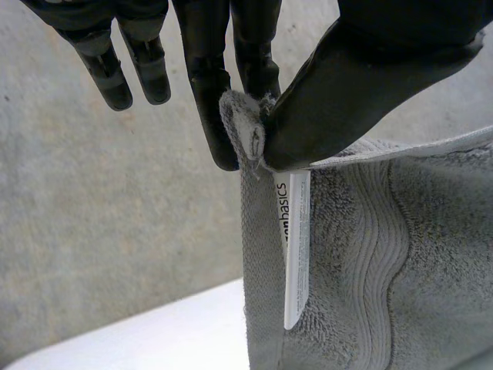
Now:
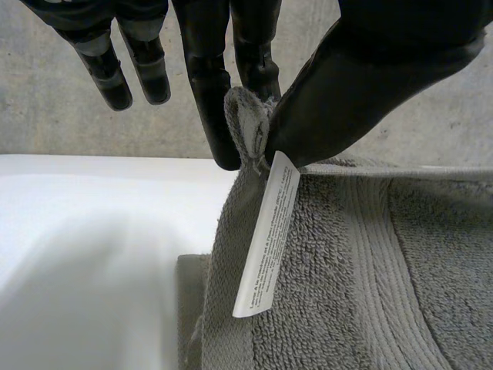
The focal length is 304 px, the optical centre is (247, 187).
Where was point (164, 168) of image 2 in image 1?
[163, 324]
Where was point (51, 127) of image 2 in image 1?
[60, 317]
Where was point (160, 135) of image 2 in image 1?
[152, 289]
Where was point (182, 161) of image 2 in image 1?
[177, 306]
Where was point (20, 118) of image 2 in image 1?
[33, 320]
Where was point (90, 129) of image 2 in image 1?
[93, 307]
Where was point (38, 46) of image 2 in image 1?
[38, 258]
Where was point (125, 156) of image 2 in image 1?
[127, 318]
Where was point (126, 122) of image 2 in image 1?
[122, 289]
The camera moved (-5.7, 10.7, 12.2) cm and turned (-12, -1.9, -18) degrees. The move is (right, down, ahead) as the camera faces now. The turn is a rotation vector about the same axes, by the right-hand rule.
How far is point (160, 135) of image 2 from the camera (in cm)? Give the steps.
Match in image 1: (152, 289)
Lens distortion: small
Corrected for the turn = (152, 289) rotated by (12, 1.9, 18) degrees = (150, 192)
Parallax in y = 192 - 135 = 57 px
Pixels from centre = 192 - 187 = 5 px
Depth = (focal length · move down - pixels from centre · move ahead) / parallax = (304 · 10.7 - 5 · 12.2) / 57 = (3252.8 - 61) / 57 = 3191.8 / 57 = 56.0 cm
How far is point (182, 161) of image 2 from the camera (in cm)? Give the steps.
Match in image 1: (177, 306)
Lens distortion: small
Corrected for the turn = (177, 306) rotated by (12, 1.9, 18) degrees = (169, 214)
Parallax in y = 214 - 161 = 53 px
Pixels from centre = 214 - 187 = 27 px
Depth = (focal length · move down - pixels from centre · move ahead) / parallax = (304 · 10.7 - 27 · 12.2) / 53 = (3252.8 - 329.4) / 53 = 2923.4 / 53 = 55.2 cm
